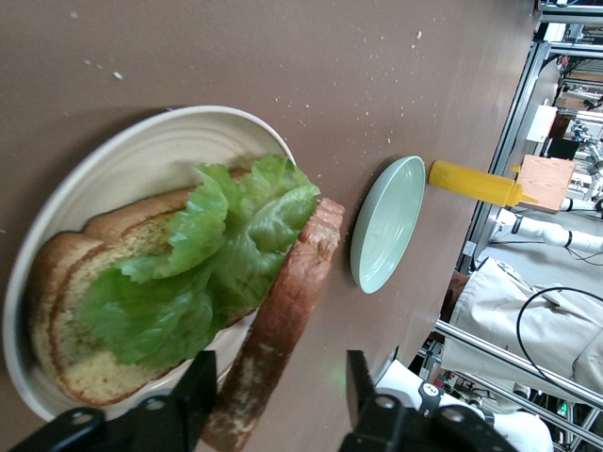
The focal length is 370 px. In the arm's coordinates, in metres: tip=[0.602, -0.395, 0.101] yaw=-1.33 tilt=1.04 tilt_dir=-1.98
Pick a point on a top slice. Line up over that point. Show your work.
Top slice: at (282, 320)
Where the gripper would land: (184, 304)
Error right in the image ≈ 0.005 m
Error up in the image ≈ 0.025 m, after correcting for the viewing angle (in raw pixels, the point is below the landing spot)
Image right, in the arm's axes = (cos(yaw), sin(yaw)) = (cos(-1.33), sin(-1.33)) = (0.238, -0.971)
Image up, in the arm's axes = (-sin(yaw), cos(yaw)) = (0.971, 0.238)
Move = error right × image right + error up × image up = 0.005 × (0.238, -0.971) + 0.025 × (0.971, 0.238) = (0.025, 0.001) m
New position = tip + move = (0.602, -0.395) + (0.025, 0.001) = (0.627, -0.394) m
Length of the move = √(0.025² + 0.001²) = 0.025 m
Already lined up (within 0.02 m)? 0.025 ≥ 0.02, so no
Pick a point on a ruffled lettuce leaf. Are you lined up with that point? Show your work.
Ruffled lettuce leaf: at (203, 264)
Where the gripper would land: (184, 304)
Error right in the image ≈ 0.019 m
Error up in the image ≈ 0.014 m
Image right, in the arm's axes = (cos(yaw), sin(yaw)) = (cos(-1.33), sin(-1.33)) = (0.238, -0.971)
Image up, in the arm's axes = (-sin(yaw), cos(yaw)) = (0.971, 0.238)
Move = error right × image right + error up × image up = 0.019 × (0.238, -0.971) + 0.014 × (0.971, 0.238) = (0.018, -0.015) m
New position = tip + move = (0.602, -0.395) + (0.018, -0.015) = (0.620, -0.410) m
Length of the move = √(0.018² + (-0.015)²) = 0.023 m
Lined up (within 0.02 m)? 0.023 ≥ 0.02, so no
